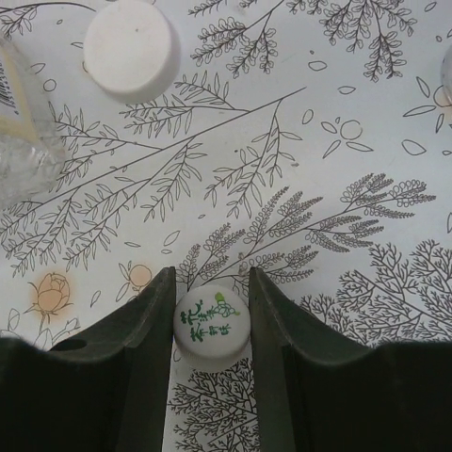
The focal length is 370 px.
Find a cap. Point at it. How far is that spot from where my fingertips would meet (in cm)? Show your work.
Where the fingertips would meet: at (213, 277), depth ≈ 14.9 cm
Cap: at (132, 52), depth ≈ 14.9 cm
Forward = object depth - fingertip depth = 14.9 - 14.9 = 0.0 cm
Right of the fingertips ≈ -3.3 cm
Down from the fingertips ≈ -9.1 cm
Straight-line distance = sqrt(forward^2 + right^2 + down^2) = sqrt(0.0^2 + (-3.3)^2 + (-9.1)^2) = 9.7 cm
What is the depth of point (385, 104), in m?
0.14
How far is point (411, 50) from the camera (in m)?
0.14
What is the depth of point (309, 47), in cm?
14.7
